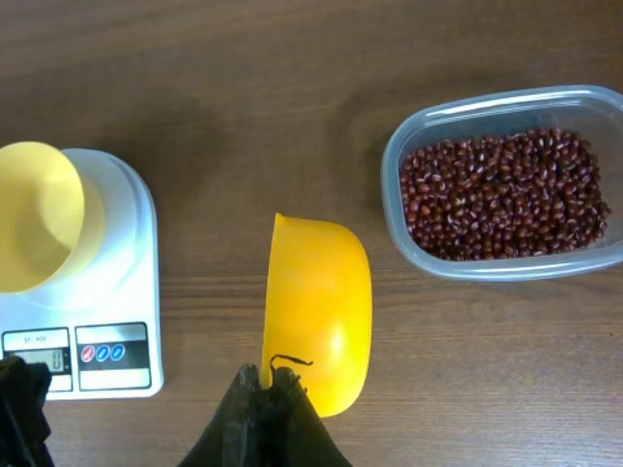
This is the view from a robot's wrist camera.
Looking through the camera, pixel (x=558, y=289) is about 33.6 cm away.
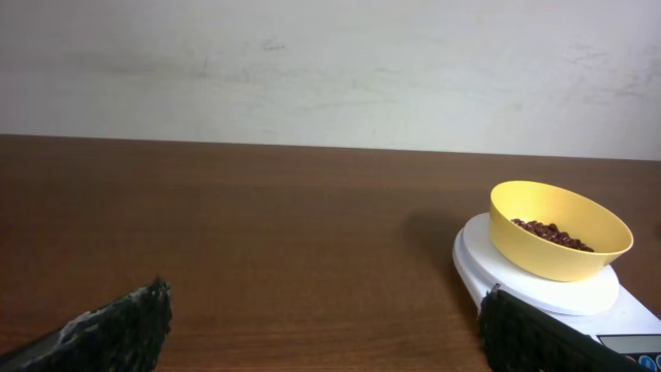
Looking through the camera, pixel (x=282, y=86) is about 57.0 cm away.
